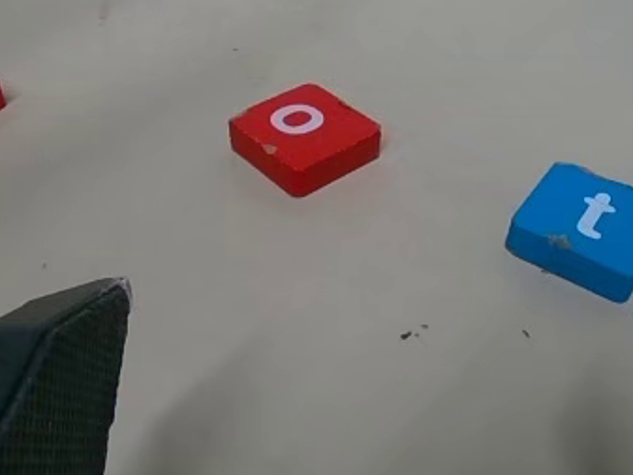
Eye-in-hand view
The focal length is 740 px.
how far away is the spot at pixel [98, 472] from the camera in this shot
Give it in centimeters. 8.6 centimeters
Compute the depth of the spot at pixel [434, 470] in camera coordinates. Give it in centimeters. 12.6 centimeters
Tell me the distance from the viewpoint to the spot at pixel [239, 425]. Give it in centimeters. 13.4 centimeters
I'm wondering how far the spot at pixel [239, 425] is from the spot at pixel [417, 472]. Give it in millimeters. 32 millimeters
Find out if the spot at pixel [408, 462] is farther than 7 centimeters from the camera yes
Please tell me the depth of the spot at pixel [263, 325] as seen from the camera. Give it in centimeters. 15.0 centimeters
